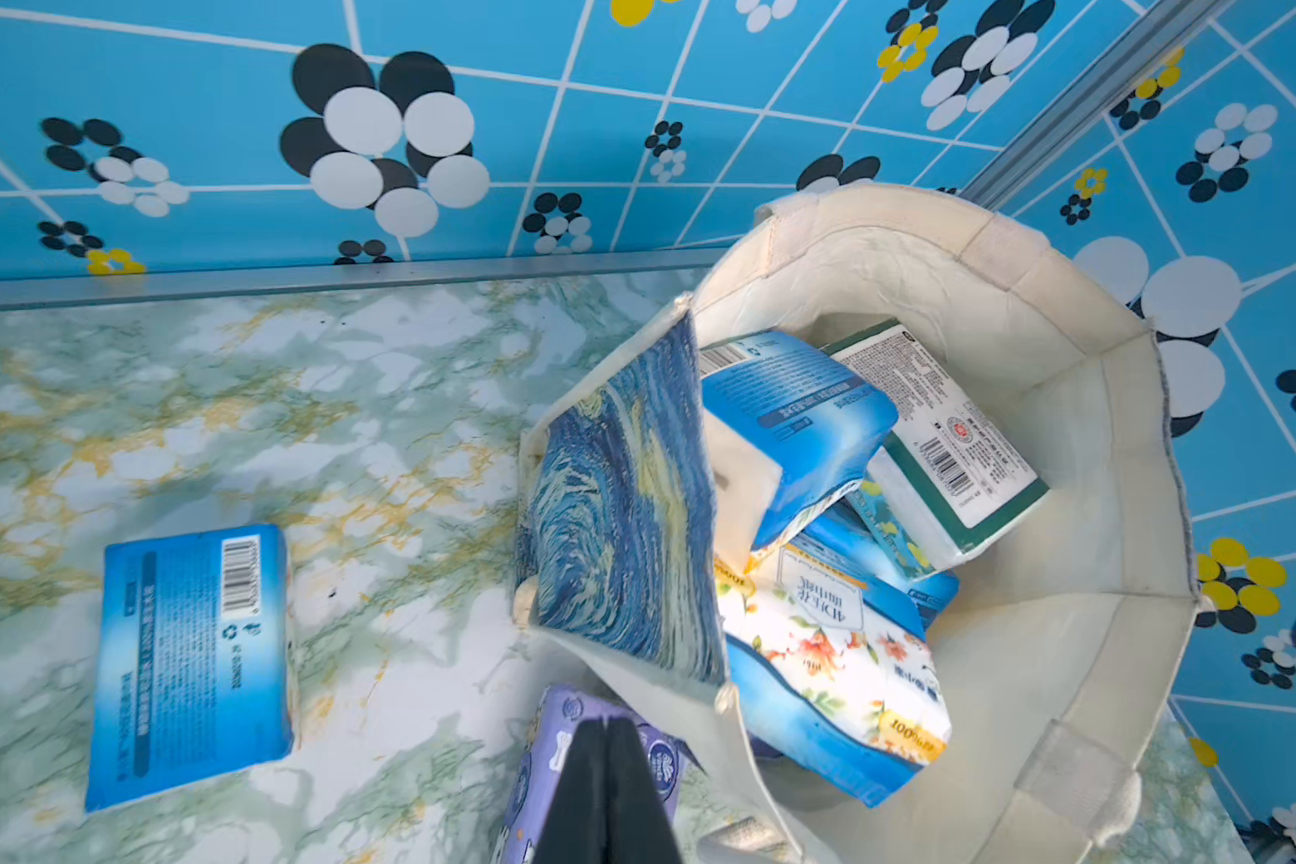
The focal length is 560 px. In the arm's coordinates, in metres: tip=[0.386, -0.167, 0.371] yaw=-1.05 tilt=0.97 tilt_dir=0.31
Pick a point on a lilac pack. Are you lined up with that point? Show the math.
Lilac pack: at (528, 812)
Spot straight below the gripper: (449, 739)
Offset right in the image ≈ -0.015 m (measured parallel to the ground, though from here the point appears right of the landing spot)
Offset up in the image ≈ -0.006 m
Image right, in the arm's axes = (cos(yaw), sin(yaw)) = (cos(-1.05), sin(-1.05)) = (0.498, -0.867)
Image up, in the arm's axes = (-sin(yaw), cos(yaw)) = (0.867, 0.498)
Move = offset right * image right + offset up * image up = -0.015 * (0.498, -0.867) + (-0.006) * (0.867, 0.498) = (-0.013, 0.010) m
New position = tip + move = (0.386, -0.167) + (-0.013, 0.010) = (0.373, -0.157) m
Length of the move = sqrt((-0.013)^2 + 0.010^2) = 0.016 m
Lined up (within 0.02 m)? 0.016 < 0.02, so yes
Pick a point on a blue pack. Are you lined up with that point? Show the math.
Blue pack: at (193, 663)
Spot straight below the gripper: (449, 739)
Offset right in the image ≈ -0.153 m
Offset up in the image ≈ 0.037 m
Image right, in the arm's axes = (cos(yaw), sin(yaw)) = (cos(-1.05), sin(-1.05)) = (0.498, -0.867)
Image up, in the arm's axes = (-sin(yaw), cos(yaw)) = (0.867, 0.498)
Move = offset right * image right + offset up * image up = -0.153 * (0.498, -0.867) + 0.037 * (0.867, 0.498) = (-0.044, 0.151) m
New position = tip + move = (0.386, -0.167) + (-0.044, 0.151) = (0.342, -0.016) m
Length of the move = sqrt((-0.044)^2 + 0.151^2) = 0.157 m
Lined up (within 0.02 m)? 0.157 >= 0.02, so no
